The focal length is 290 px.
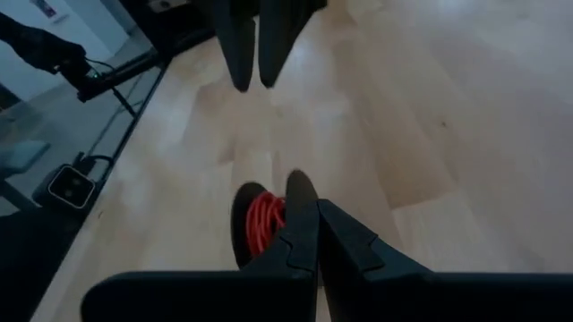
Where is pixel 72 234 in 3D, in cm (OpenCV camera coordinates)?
(-25.2, 8.4, 33.4)

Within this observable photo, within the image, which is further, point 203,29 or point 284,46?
point 203,29

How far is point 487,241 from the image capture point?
0.157 m

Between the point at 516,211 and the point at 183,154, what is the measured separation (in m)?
0.320

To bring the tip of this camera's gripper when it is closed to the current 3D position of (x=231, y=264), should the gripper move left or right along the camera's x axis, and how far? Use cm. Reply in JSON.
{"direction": "left", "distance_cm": 5.4}

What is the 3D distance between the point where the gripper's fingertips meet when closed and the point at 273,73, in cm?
8.9

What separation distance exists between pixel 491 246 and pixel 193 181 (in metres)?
0.260

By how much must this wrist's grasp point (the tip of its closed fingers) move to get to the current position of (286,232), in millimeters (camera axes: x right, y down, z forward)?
(-11, 0, -33)

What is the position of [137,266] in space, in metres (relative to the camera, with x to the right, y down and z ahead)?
(-0.134, 0.092, 0.254)

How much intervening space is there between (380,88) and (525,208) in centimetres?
16.5

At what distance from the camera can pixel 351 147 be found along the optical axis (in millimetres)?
247

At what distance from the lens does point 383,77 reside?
29.4 cm

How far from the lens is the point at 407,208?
0.189m

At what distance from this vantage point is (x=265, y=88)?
1.246 feet

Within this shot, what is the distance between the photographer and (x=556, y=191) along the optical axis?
16.0cm

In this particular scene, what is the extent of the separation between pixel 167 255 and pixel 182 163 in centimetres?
12.3

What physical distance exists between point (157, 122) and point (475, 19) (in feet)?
1.438

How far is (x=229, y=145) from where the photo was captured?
32.5 centimetres

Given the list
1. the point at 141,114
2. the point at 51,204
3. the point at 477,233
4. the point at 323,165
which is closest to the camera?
the point at 477,233

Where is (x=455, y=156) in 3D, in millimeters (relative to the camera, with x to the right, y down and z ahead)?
(115, -4, 201)

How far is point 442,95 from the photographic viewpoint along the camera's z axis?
0.244 meters

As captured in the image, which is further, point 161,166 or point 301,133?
point 161,166

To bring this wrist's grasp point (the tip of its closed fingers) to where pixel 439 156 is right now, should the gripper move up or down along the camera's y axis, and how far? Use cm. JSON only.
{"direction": "up", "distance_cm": 2.2}

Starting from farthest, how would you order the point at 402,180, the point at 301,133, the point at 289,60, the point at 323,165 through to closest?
the point at 289,60 → the point at 301,133 → the point at 323,165 → the point at 402,180

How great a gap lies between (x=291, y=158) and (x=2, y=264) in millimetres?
353

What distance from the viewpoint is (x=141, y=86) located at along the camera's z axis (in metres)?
0.623
